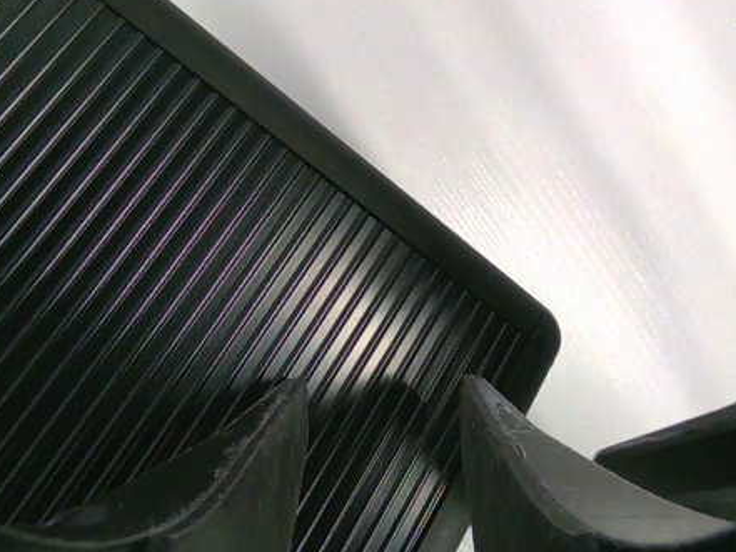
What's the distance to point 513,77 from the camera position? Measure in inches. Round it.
10 inches from the camera.
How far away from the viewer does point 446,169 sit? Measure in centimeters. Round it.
24 centimeters or so.
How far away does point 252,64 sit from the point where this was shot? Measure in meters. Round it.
It's 0.22 meters away.
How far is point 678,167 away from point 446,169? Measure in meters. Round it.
approx 0.12 meters
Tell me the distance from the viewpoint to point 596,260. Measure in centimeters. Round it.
I'd estimate 27 centimeters.
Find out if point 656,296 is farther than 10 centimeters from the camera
yes
